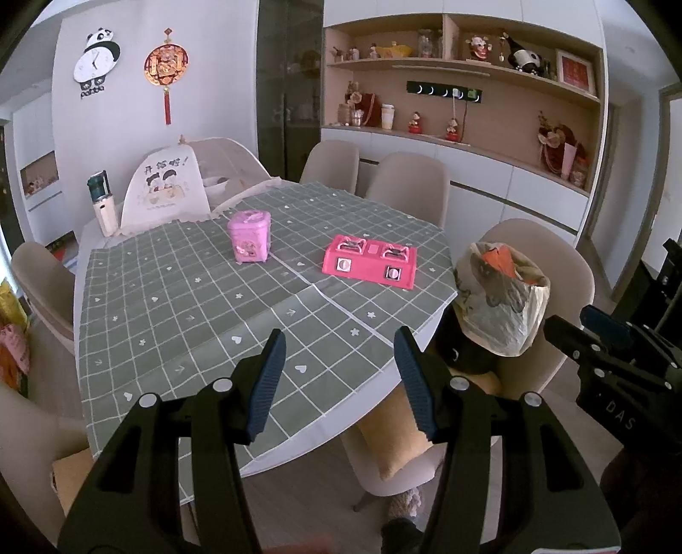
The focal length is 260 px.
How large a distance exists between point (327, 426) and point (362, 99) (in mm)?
1890

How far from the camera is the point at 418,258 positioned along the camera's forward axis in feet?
1.833

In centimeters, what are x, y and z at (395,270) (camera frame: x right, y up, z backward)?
(10.5, 0.3, -47.2)

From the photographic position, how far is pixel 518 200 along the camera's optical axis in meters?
0.997

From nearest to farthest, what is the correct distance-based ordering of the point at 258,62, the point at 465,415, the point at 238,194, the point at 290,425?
the point at 465,415
the point at 290,425
the point at 238,194
the point at 258,62

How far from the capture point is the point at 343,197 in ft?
2.863

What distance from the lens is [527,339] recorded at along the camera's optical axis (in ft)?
1.417

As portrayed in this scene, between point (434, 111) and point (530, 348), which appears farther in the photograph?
point (434, 111)

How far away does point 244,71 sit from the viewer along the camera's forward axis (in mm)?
1662

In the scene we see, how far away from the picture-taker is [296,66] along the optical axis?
1.462 meters

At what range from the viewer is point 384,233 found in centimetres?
65.2

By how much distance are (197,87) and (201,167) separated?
1331mm

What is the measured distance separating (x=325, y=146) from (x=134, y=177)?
42.59 inches

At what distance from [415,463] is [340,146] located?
58.22 inches

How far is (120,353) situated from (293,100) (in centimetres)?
195.0

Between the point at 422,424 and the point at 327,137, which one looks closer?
the point at 422,424

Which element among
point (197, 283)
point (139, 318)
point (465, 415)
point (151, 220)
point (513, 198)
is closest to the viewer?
point (465, 415)

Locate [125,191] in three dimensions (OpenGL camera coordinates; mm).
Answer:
(-1622, 616, -1430)

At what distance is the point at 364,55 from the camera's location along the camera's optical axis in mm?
1356

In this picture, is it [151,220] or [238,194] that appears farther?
[238,194]

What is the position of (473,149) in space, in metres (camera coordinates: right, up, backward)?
(0.685, 0.622, -1.092)

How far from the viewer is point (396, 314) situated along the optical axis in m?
0.417

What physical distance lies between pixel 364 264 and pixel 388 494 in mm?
528
